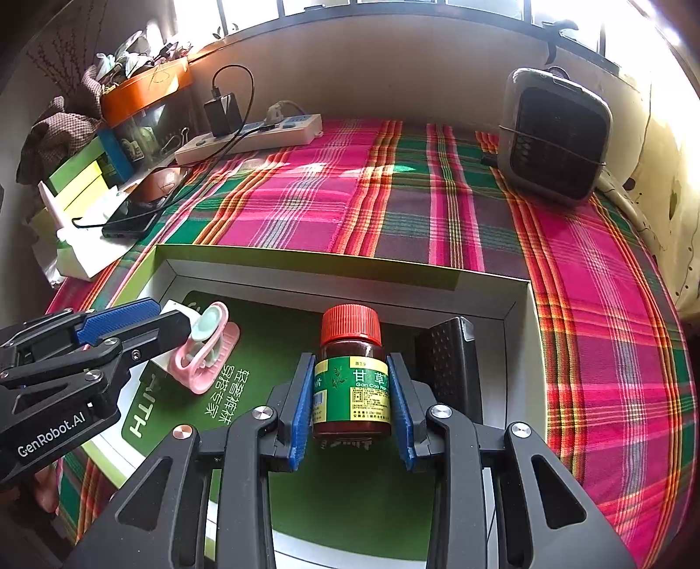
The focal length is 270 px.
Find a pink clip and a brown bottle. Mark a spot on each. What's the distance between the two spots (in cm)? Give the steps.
Pink clip: pixel (197, 378), depth ~ 12.2 cm
Brown bottle: pixel (351, 374), depth ~ 9.7 cm
Gap across the image ~ 8.2 cm
Depth gap = 12.2 - 9.7 = 2.5 cm
Total distance = sqrt(gap across the image**2 + depth gap**2) = sqrt(8.2**2 + 2.5**2) = 8.6 cm
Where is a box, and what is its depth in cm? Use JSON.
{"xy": [409, 295], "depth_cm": 13.6}
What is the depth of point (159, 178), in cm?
29.1
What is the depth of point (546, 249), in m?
0.17
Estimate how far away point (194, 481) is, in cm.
5.2
